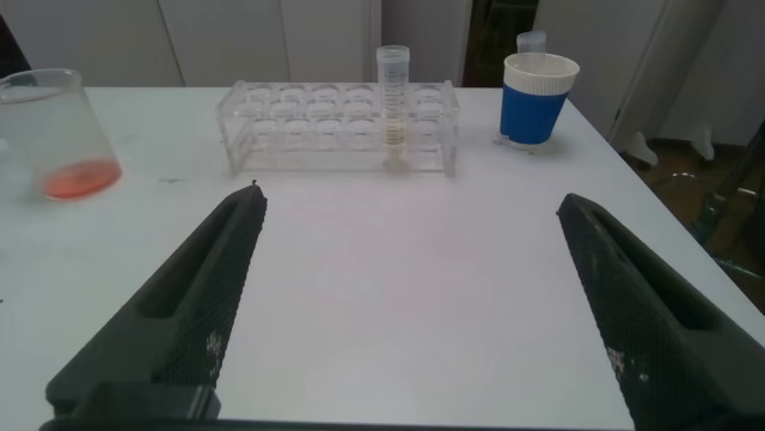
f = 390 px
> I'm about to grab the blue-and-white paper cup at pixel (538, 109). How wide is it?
6.4 centimetres
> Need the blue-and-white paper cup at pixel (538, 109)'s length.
10.2 centimetres
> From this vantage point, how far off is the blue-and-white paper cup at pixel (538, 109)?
42.0 centimetres
